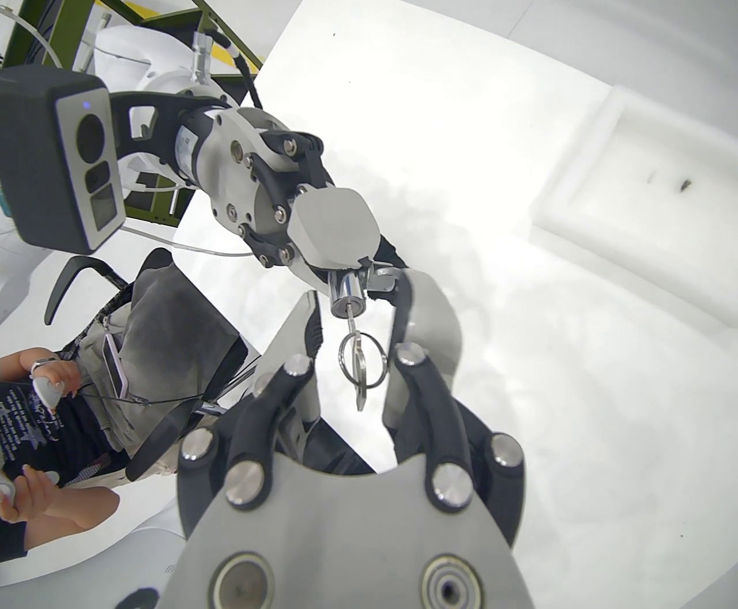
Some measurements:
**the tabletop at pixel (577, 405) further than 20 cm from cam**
yes

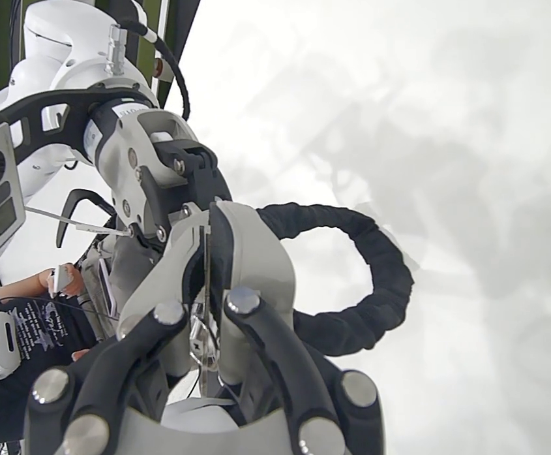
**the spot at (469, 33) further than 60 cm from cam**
no

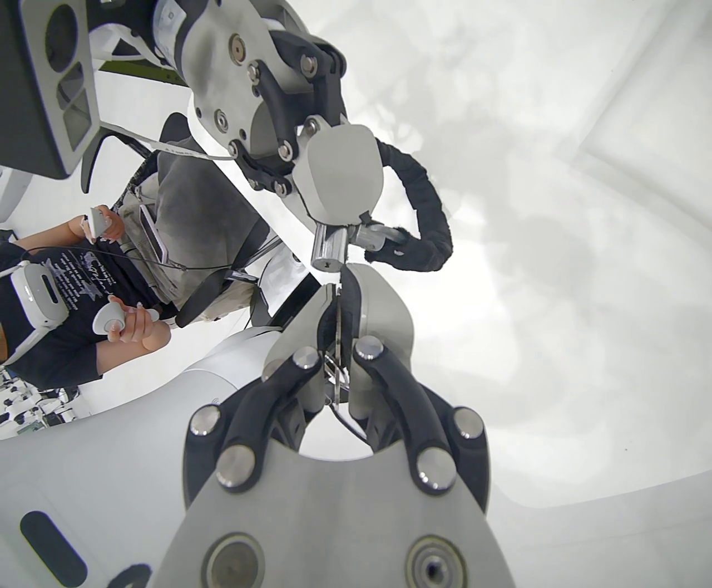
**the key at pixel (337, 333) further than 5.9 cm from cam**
yes

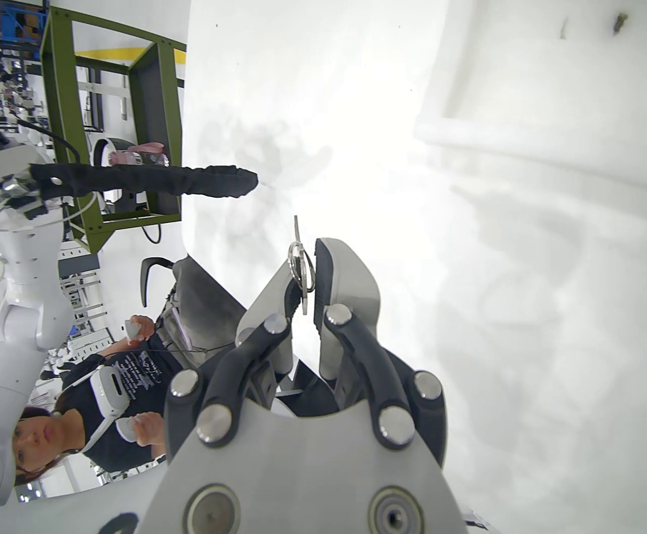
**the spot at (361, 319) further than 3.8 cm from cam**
yes

